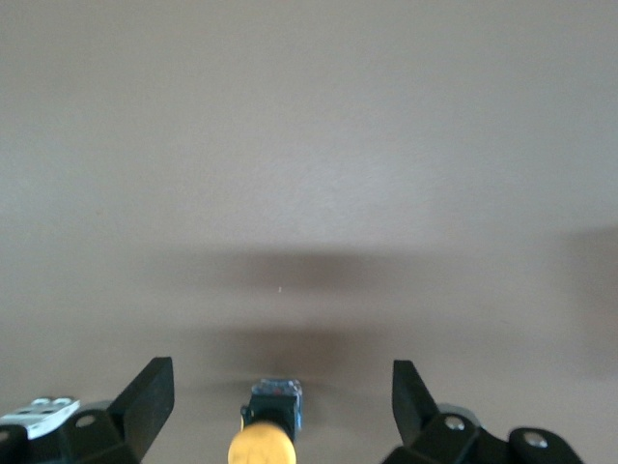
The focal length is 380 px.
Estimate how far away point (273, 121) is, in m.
0.279
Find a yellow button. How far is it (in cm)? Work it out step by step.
Position in the image: (261, 444)
Edge pixels: (231, 443), (292, 443)
Apparent size = 292 − 231 = 61 px
Actual size ≈ 3.5 cm
Distance from the camera = focal length × actual size ÷ apparent size = 380 × 3.5 ÷ 61 = 21.8 cm
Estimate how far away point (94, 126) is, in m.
0.285
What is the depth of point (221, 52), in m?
0.279
